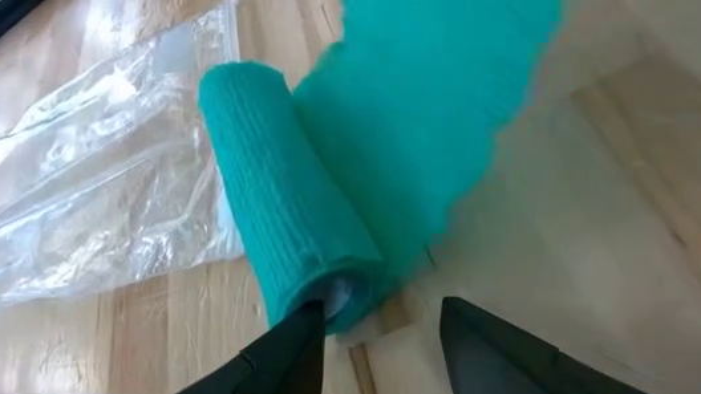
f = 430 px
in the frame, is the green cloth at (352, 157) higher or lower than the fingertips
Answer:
Higher.
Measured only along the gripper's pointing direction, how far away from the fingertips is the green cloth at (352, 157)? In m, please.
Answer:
Approximately 0.052 meters.
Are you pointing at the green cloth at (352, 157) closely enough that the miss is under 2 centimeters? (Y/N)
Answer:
N
